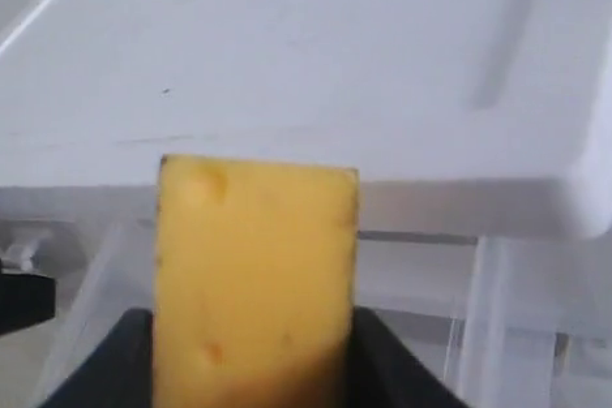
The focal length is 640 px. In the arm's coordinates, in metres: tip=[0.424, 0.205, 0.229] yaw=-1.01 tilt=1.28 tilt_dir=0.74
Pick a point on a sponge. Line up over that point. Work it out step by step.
Sponge: at (253, 291)
Spot straight below the gripper: (250, 353)
Offset right in the image ≈ 0.012 m
Offset up in the image ≈ -0.005 m, ignoring height (the point only appears above the landing spot because of the viewpoint)
Image right, in the arm's axes = (cos(yaw), sin(yaw)) = (cos(-1.01), sin(-1.01)) = (0.532, -0.847)
Image up, in the arm's axes = (-sin(yaw), cos(yaw)) = (0.847, 0.532)
Move = offset right · image right + offset up · image up = 0.012 · (0.532, -0.847) + (-0.005) · (0.847, 0.532) = (0.002, -0.013) m
Goal = tip + move = (0.424, 0.205) + (0.002, -0.013) = (0.426, 0.192) m
Length of the move = √(0.002² + (-0.013)²) = 0.013 m
Already lined up (within 0.02 m)? 0.013 < 0.02, so yes
